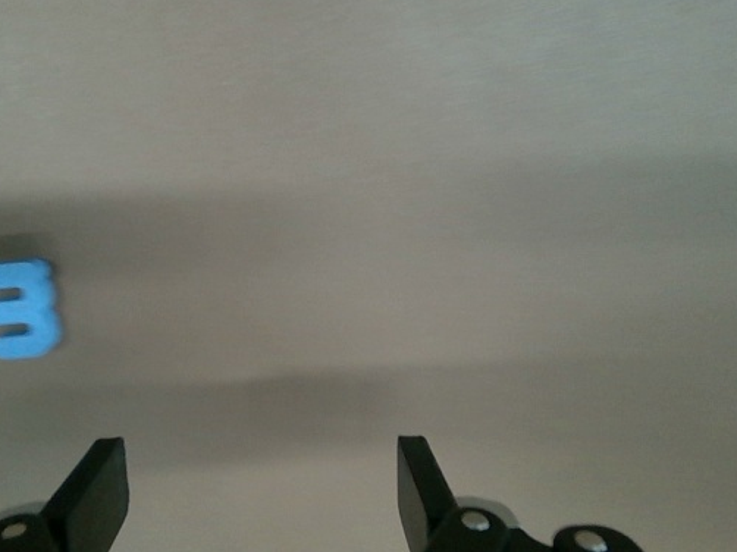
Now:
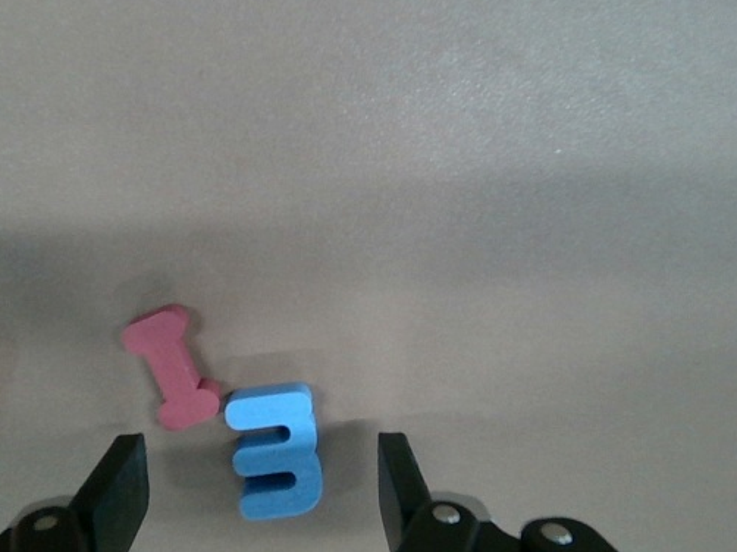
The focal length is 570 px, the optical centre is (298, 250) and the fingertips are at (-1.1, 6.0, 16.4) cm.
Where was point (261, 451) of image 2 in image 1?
[1, 306]
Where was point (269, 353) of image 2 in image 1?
[16, 234]
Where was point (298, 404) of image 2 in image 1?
[30, 271]
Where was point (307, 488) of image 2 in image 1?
[40, 336]
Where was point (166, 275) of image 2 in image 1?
out of view
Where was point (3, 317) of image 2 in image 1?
out of view
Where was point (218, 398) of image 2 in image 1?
out of view
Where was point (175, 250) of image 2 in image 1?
out of view
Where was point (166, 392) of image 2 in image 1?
out of view
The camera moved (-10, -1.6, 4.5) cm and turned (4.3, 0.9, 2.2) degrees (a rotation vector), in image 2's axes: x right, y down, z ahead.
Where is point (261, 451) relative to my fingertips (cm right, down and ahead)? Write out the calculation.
Match in image 1: (1, 306)
Lens distortion: small
Corrected for the turn = (1, 306) rotated by (-4.3, -0.9, -2.2) degrees = (-11, 362)
Parallax in x = -11 - 261 = -272 px
Pixels from centre = -11 - 298 = -309 px
Depth = (focal length * move right - pixels from centre * move ahead) / parallax = (570 * (-10) - (-309) * 4.5) / (-272) = (-5700 - (-1390.5)) / (-272) = -4309.5 / (-272) = 15.8 cm
Right of the camera = (x - centre x) * depth / focal length = (261 - 298) * 15.8 / 570 = -1.0 cm
Down from the camera = (y - centre y) * depth / focal length = (451 - 250) * 15.8 / 570 = 5.6 cm
Offset = (right, down, depth) - fingertips = (-1.0, 5.6, 15.8) - (-1.1, 6.0, 16.4) = (0.1, -0.4, -0.6) cm
Between the fingers? yes
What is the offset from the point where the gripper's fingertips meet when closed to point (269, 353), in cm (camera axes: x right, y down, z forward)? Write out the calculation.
Match in image 1: (16, 234)
Lens distortion: small
Corrected for the turn = (16, 234) rotated by (-4.3, -0.9, -2.2) degrees = (5, 288)
Parallax in x = 5 - 269 = -264 px
Pixels from centre = 5 - 298 = -293 px
Depth = (focal length * move right - pixels from centre * move ahead) / parallax = (570 * (-10) - (-293) * 4.5) / (-264) = (-5700 - (-1318.5)) / (-264) = -4381.5 / (-264) = 16.6 cm
Right of the camera = (x - centre x) * depth / focal length = (269 - 298) * 16.6 / 570 = -0.8 cm
Down from the camera = (y - centre y) * depth / focal length = (353 - 250) * 16.6 / 570 = 3.0 cm
Offset = (right, down, depth) - fingertips = (-0.8, 3.0, 16.6) - (-1.1, 6.0, 16.4) = (0.3, -3.0, 0.2) cm
Between the fingers? no
